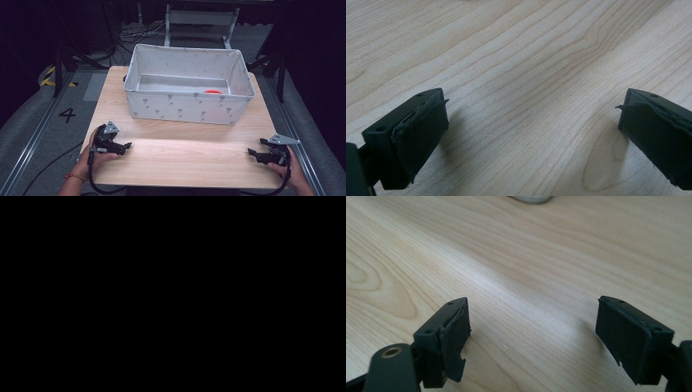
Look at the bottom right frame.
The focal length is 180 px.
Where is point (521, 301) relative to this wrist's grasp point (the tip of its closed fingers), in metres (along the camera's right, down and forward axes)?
(-0.007, -0.001, 0.003)

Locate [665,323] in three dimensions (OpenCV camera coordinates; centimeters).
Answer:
(9.0, 1.8, 10.8)

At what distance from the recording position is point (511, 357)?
99 millimetres

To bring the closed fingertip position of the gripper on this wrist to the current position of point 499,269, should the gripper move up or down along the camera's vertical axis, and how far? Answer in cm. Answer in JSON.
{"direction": "up", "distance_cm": 2.4}

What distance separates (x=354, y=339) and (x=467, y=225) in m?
0.110

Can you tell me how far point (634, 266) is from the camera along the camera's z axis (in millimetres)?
130

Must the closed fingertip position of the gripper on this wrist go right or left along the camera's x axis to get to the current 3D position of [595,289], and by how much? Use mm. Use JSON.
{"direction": "right", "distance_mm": 43}

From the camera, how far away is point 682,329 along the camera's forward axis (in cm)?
10.7

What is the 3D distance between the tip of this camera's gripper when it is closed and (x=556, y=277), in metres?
0.028

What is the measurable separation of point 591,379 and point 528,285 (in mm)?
67

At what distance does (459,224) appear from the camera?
0.497 feet

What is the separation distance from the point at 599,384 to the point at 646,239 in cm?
12.1

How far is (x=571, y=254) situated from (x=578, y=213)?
51mm

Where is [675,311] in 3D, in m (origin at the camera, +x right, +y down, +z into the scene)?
(0.100, 0.011, 0.112)

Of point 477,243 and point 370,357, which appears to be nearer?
point 370,357

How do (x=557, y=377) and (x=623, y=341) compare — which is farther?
(x=557, y=377)

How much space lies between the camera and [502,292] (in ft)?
0.391

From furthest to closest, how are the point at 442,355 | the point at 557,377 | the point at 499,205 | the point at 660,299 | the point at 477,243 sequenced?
the point at 499,205
the point at 477,243
the point at 660,299
the point at 557,377
the point at 442,355

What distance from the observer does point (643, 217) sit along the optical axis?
156 millimetres

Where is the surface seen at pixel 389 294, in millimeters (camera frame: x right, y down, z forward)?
(-87, 0, 118)

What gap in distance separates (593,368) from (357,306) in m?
0.150

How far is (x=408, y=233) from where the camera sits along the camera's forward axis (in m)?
0.146

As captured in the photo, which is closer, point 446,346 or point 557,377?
point 446,346

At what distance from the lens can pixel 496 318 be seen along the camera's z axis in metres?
0.110

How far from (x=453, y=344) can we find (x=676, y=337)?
0.408 feet

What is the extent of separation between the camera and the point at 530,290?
0.119 meters

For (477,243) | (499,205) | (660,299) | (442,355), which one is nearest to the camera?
(442,355)
